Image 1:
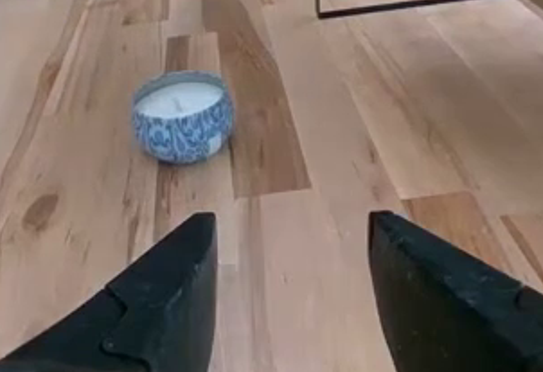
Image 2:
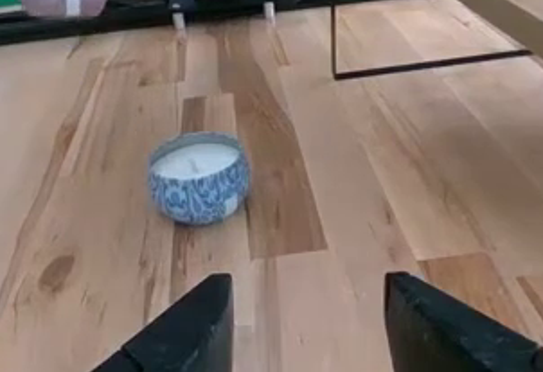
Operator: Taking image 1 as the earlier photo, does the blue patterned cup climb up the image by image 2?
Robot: no
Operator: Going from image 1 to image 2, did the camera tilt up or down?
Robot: up
